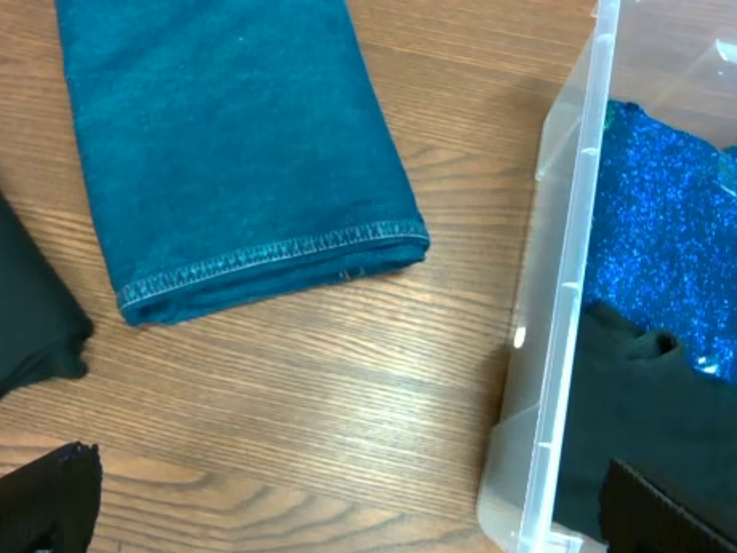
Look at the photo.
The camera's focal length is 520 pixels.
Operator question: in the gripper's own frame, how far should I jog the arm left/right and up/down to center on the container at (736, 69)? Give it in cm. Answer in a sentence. You'd move 27.3 cm right and 5.2 cm up.
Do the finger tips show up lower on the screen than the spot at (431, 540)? No.
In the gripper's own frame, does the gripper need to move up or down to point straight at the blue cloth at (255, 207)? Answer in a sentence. It's down.
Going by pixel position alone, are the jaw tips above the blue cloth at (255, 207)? No.
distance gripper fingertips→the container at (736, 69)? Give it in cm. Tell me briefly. Roughly 42.6 cm.
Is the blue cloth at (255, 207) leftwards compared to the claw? yes
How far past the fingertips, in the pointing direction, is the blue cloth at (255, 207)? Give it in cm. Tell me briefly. 26.0 cm.
